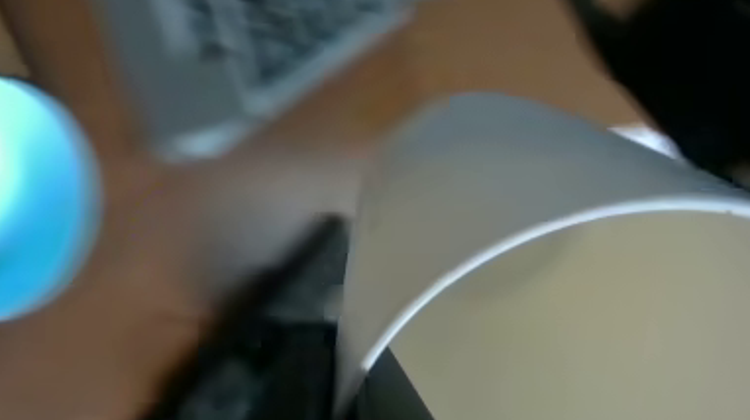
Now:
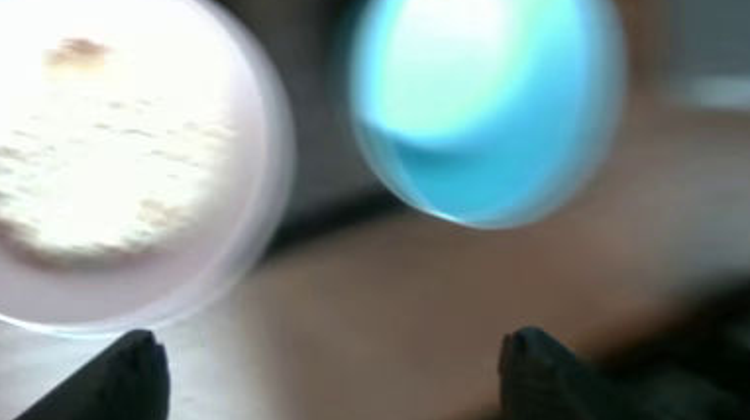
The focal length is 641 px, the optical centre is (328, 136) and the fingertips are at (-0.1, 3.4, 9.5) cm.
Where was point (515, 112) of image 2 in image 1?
[19, 215]
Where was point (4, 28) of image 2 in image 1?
out of view
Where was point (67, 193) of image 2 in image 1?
out of view
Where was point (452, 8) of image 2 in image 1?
out of view
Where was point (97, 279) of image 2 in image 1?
out of view
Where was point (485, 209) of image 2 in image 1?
[10, 301]
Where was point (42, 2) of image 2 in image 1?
out of view
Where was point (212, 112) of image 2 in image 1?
out of view
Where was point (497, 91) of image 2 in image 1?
out of view
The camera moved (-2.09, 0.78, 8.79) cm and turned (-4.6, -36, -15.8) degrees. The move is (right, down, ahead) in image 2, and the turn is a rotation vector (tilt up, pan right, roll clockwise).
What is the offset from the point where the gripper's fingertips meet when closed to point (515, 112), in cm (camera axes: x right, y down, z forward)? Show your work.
In image 1: (19, 215)
Lens distortion: small
Corrected for the turn = (19, 215) rotated by (4.6, 36, 15.8) degrees = (438, 132)
Disparity in x = 438 - 515 = -77 px
Pixels from centre = 438 - 328 = 110 px
Depth = (focal length × move right - pixels from centre × move ahead) / disparity = (641 × (-2.09) - 110 × 8.79) / (-77) = (-1339.69 - 966.9) / (-77) = -2306.59 / (-77) = 30.0 cm
Right of the camera = (x - centre x) × depth / focal length = (515 - 328) × 30.0 / 641 = 8.8 cm
Down from the camera = (y - centre y) × depth / focal length = (112 - 136) × 30.0 / 641 = -1.1 cm
Offset = (right, down, depth) - fingertips = (8.8, -1.1, 30.0) - (-0.1, 3.4, 9.5) = (8.9, -4.5, 20.5) cm
Between the fingers? no
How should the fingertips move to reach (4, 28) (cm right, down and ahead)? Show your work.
In image 1: out of view, so can't triangulate
Depth by eye ≈ 20.7 cm
Right of the camera = (x - centre x) × depth / focal length = (4 - 328) × 20.7 / 641 = -10.5 cm
Down from the camera = (y - centre y) × depth / focal length = (28 - 136) × 20.7 / 641 = -3.5 cm
Offset = (right, down, depth) - fingertips = (-10.5, -3.5, 20.7) - (-0.1, 3.4, 9.5) = (-10.4, -6.9, 11.2) cm
Between the fingers? no
